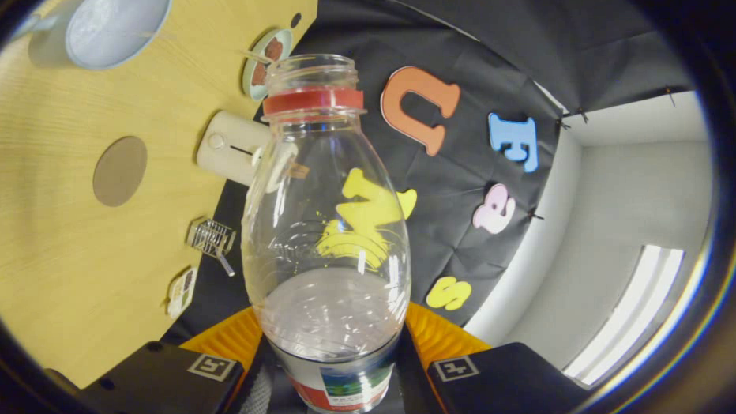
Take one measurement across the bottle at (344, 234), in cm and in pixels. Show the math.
True span ≈ 6.1 cm
Edges: (243, 239), (406, 231)
Span in pixels = √((406 - 243)² + (239 - 231)²) = 163 px
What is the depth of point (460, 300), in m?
1.135
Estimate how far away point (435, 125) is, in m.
0.897
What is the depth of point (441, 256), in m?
1.028
